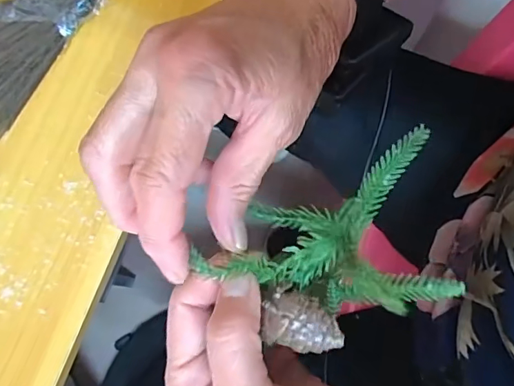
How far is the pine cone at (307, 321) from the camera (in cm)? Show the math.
Edge pixels: (260, 333), (343, 333)
True size ~ 3.3 cm
Size in pixels = 343 - 260 = 83 px
Focal length ~ 460 px
Depth = focal length * true size / size in pixels = 460 * 3.3 / 83 = 18.3 cm
